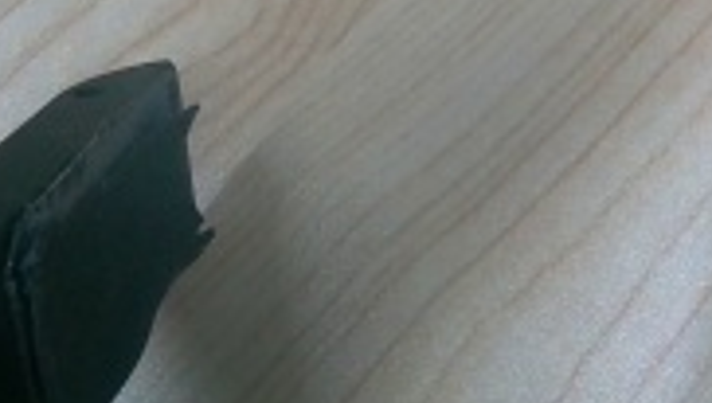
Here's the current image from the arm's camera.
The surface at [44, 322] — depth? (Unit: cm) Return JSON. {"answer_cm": 6.8}
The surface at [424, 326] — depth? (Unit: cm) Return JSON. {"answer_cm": 10.4}
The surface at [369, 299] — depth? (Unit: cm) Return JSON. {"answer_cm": 10.5}
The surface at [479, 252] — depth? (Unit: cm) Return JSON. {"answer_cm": 10.6}
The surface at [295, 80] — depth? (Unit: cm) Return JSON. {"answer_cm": 11.5}
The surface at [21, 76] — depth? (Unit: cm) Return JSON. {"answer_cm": 11.9}
